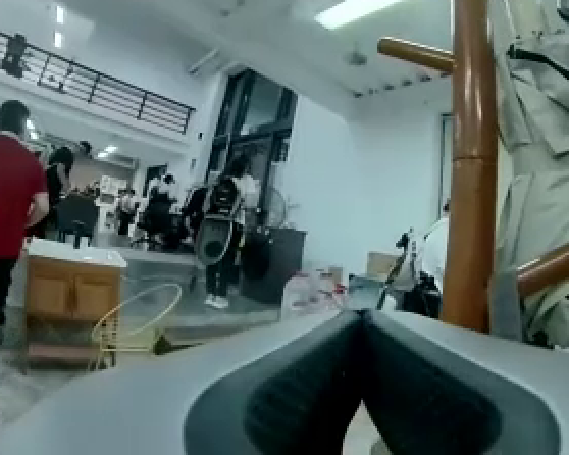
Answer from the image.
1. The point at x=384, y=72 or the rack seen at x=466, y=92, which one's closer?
the rack seen at x=466, y=92
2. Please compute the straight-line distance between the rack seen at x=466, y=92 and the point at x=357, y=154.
13.0ft
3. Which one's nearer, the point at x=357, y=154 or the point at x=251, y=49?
the point at x=251, y=49
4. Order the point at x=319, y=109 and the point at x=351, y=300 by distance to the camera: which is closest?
the point at x=351, y=300
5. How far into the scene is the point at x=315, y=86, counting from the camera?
11.4ft
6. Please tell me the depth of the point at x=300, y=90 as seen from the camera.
11.1ft
